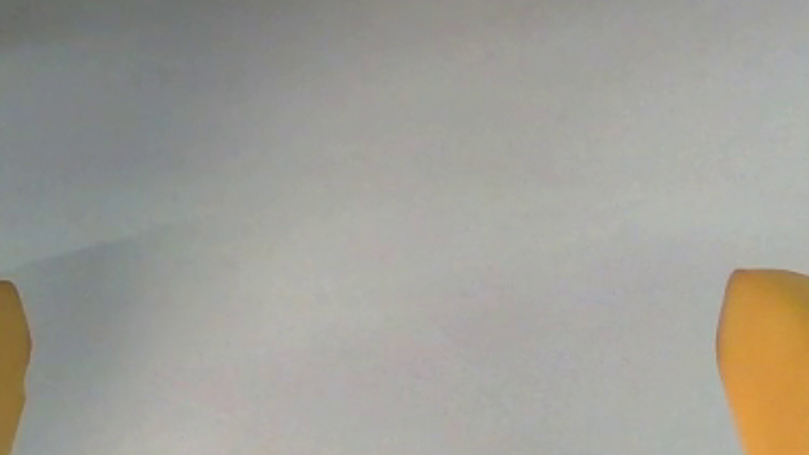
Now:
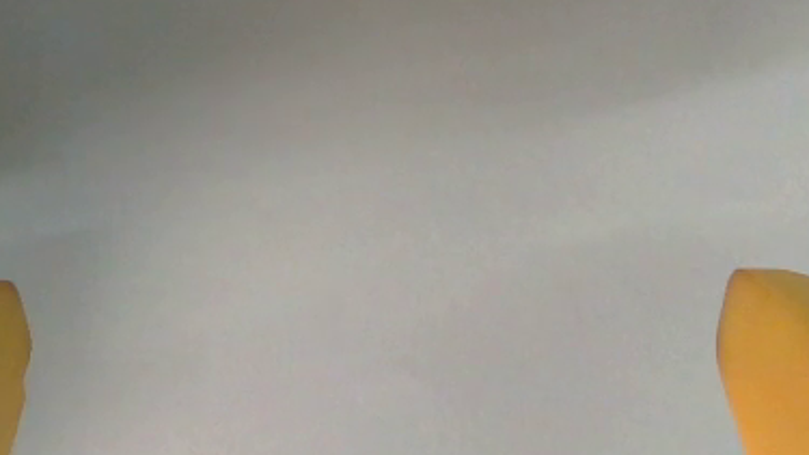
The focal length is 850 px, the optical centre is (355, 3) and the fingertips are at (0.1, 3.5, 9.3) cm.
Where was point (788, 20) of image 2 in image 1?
[777, 24]
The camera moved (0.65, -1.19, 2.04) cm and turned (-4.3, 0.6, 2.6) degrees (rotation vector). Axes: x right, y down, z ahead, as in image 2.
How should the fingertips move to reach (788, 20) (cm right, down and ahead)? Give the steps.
Same point in image 1: (777, 24)
Lens distortion: small
With the camera's turn undone = (777, 24) rotated by (4.3, -0.6, -2.6) degrees = (766, -59)
Parallax in y = -59 - 20 = -79 px
Pixels from centre = -59 - 3 = -62 px
Depth = (focal length * move down - pixels from centre * move ahead) / parallax = (850 * (-1.19) - (-62) * 2.04) / (-79) = (-1011.5 - (-126.48)) / (-79) = -885.02 / (-79) = 11.2 cm
Right of the camera = (x - centre x) * depth / focal length = (788 - 355) * 11.2 / 850 = 5.7 cm
Down from the camera = (y - centre y) * depth / focal length = (20 - 3) * 11.2 / 850 = 0.2 cm
From the fingertips = (right, down, depth) - fingertips = (5.7, 0.2, 11.2) - (0.1, 3.5, 9.3) = (5.6, -3.3, 1.9) cm
Between the fingers? no
